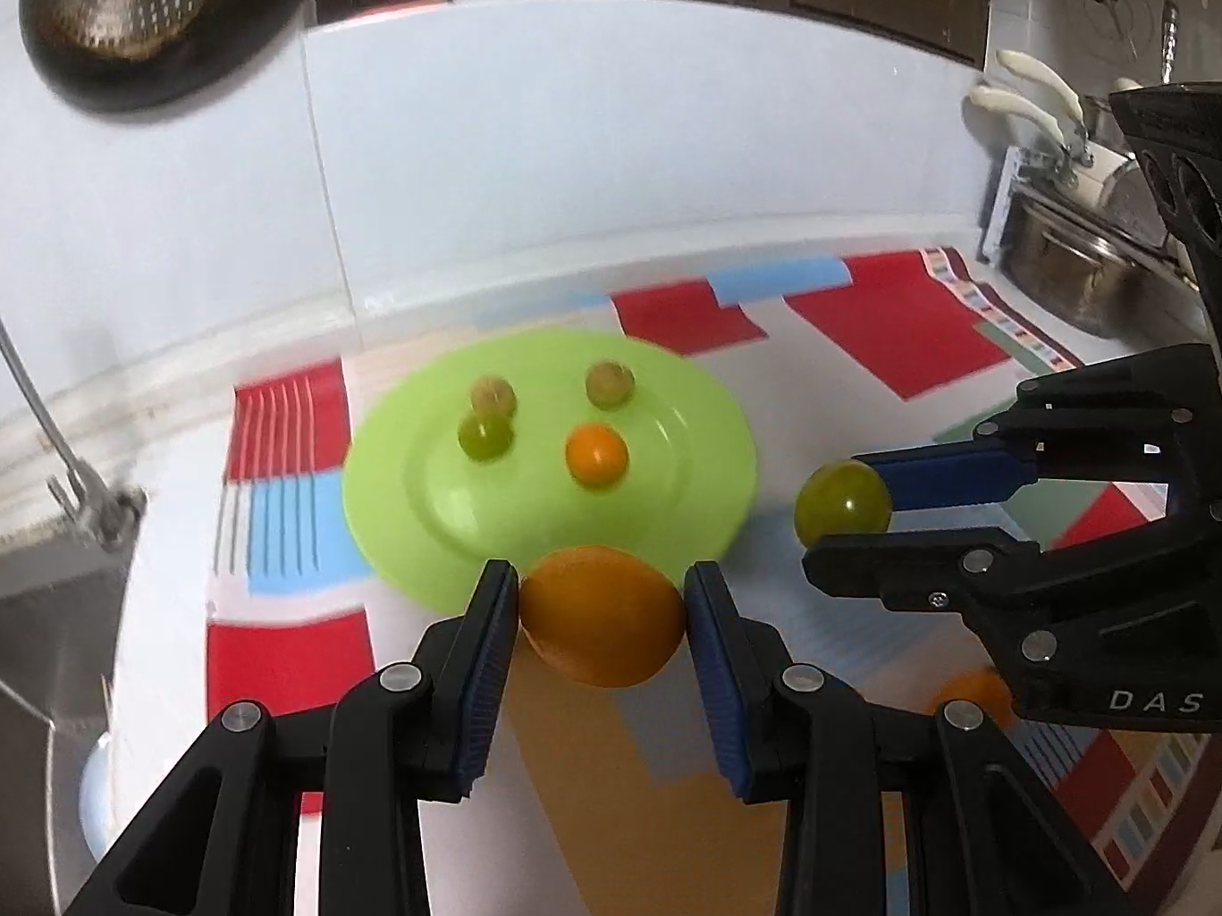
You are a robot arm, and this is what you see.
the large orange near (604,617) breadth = 3.6 cm.
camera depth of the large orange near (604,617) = 10.9 cm.
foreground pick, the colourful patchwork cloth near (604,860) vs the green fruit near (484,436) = The colourful patchwork cloth.
